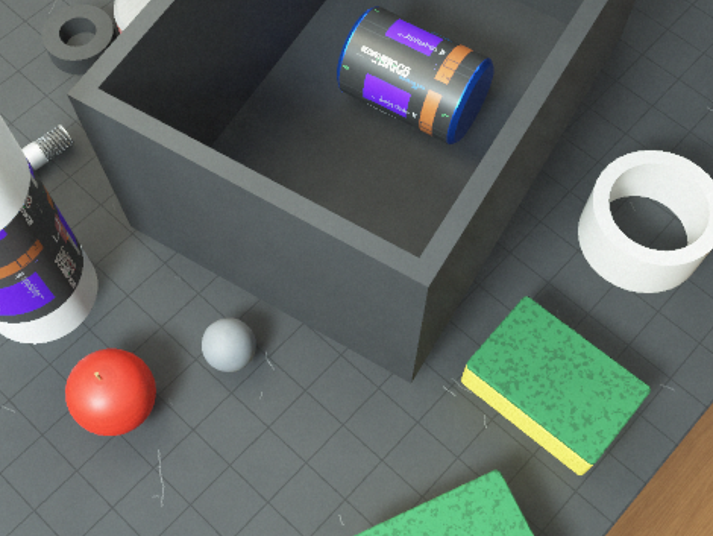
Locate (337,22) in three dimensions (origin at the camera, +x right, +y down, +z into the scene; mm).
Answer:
(-17, -219, 803)

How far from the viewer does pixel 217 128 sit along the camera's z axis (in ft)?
2.425

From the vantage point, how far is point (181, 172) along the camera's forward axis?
1.848 ft

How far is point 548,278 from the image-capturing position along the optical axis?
69.3cm

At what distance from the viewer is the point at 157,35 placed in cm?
59.6

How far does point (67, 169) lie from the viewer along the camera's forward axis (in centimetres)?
73.7

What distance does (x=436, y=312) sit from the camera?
1.917ft

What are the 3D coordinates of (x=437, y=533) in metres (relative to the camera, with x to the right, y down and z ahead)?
(0.053, 0.174, 0.566)

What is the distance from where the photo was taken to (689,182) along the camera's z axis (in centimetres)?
68.3

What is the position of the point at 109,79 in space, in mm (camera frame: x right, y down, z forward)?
(-157, -120, 571)

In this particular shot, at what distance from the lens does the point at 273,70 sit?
779 millimetres

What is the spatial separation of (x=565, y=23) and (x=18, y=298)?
522 mm

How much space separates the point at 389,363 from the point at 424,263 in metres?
0.155

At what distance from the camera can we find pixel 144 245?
70.6cm
